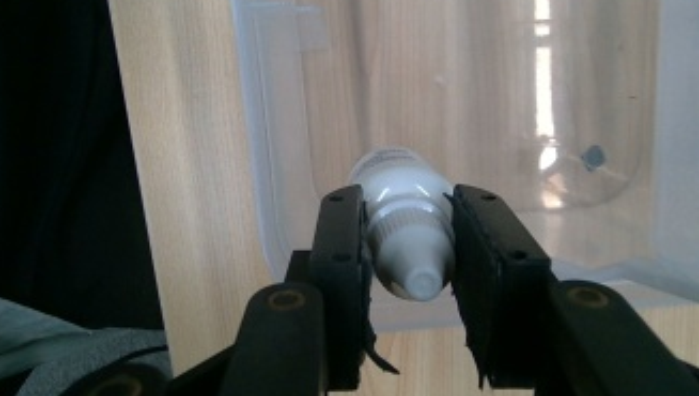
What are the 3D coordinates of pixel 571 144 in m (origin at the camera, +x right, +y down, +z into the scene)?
(0.116, -0.028, 0.237)

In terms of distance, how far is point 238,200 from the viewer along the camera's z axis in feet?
0.803

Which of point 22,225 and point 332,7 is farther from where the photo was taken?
point 22,225

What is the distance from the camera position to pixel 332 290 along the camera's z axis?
0.076m

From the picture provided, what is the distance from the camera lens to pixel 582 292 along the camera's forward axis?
6.8cm

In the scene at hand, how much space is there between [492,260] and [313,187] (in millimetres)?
175

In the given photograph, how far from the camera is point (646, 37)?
225 mm

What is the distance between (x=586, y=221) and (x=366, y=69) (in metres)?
0.143

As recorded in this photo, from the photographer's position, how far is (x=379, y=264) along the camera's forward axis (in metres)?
0.093

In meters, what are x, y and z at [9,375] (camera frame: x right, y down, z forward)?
(-0.276, 0.144, 0.390)

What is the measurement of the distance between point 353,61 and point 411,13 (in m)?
0.036

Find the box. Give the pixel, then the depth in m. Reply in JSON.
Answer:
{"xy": [473, 73], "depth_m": 0.230}

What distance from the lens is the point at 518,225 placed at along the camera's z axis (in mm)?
83

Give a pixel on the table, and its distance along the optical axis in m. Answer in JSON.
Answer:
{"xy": [182, 200], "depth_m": 0.245}

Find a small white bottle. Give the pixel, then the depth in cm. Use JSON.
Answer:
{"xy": [405, 234], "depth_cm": 9.2}

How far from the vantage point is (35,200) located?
0.930 ft

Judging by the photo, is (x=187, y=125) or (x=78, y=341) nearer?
(x=187, y=125)

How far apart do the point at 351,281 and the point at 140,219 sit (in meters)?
0.274

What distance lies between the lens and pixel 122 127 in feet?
0.975
